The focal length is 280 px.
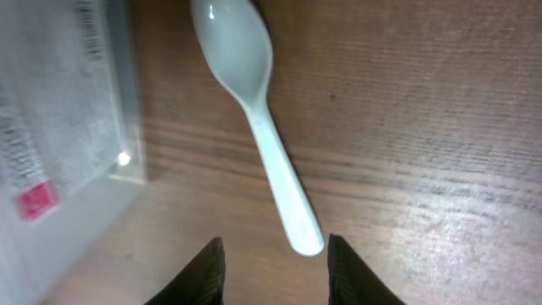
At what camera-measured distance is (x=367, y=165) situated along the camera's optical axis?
5.83 inches

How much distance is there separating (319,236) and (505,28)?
0.453 ft

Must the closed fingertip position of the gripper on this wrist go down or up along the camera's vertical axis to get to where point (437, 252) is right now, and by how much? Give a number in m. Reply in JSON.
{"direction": "down", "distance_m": 0.025}

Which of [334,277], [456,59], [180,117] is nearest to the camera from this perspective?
[334,277]

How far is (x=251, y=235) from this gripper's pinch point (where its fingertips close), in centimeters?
10.1

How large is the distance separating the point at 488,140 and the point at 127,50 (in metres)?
0.192

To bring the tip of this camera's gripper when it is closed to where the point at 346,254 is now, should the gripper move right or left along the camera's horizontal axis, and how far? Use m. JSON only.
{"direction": "right", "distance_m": 0.022}

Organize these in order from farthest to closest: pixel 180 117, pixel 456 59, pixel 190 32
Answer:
pixel 180 117 > pixel 190 32 > pixel 456 59

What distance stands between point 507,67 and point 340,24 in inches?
2.81

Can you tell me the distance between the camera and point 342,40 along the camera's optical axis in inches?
4.93

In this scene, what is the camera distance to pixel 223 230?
7.78 inches

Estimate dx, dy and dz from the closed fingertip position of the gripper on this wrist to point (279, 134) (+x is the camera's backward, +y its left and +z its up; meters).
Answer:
(-0.059, -0.007, 0.044)

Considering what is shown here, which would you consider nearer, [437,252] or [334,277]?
[334,277]

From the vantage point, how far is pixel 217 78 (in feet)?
0.473

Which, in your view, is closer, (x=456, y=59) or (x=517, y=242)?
(x=456, y=59)

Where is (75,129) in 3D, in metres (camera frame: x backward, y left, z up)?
(-0.115, 0.081, 0.009)

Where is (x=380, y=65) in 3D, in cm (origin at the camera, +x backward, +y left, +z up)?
(-12.6, -5.1, 3.9)

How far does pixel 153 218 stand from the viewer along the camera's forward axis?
0.212 metres

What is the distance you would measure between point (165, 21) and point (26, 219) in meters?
0.108

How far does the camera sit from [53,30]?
3.93 inches

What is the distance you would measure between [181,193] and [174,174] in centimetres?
1.6

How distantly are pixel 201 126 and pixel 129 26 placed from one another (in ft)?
0.217

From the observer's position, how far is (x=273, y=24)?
130 millimetres

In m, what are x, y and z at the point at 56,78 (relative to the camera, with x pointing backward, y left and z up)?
(-0.103, 0.080, 0.028)

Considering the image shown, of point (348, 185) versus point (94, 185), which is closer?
point (94, 185)

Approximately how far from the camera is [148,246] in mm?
229

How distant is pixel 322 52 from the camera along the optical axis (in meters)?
0.130
